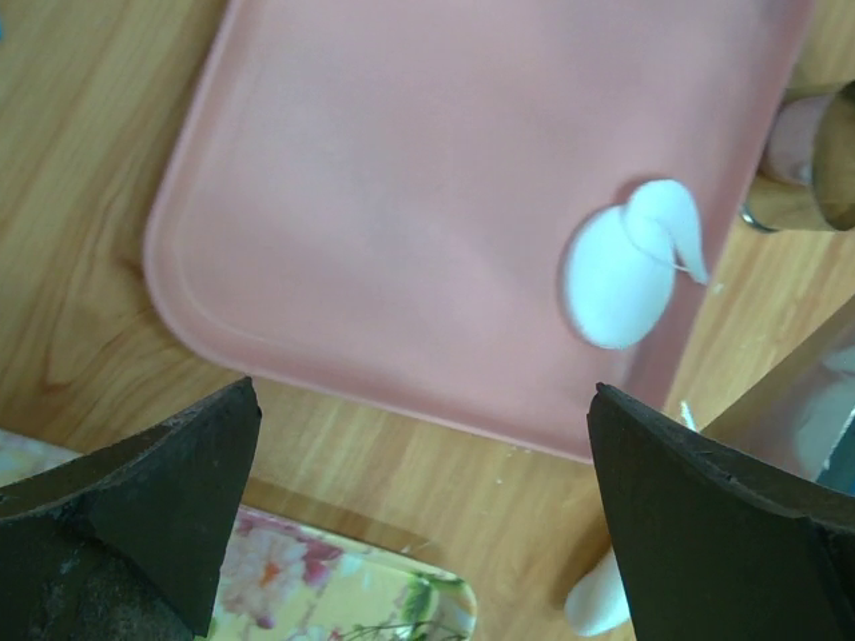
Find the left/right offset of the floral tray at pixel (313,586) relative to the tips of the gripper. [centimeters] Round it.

4 centimeters left

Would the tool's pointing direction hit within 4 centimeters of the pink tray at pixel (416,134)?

yes

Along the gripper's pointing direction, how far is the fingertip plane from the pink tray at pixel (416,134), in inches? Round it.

around 4 inches

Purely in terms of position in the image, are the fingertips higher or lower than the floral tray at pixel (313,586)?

higher

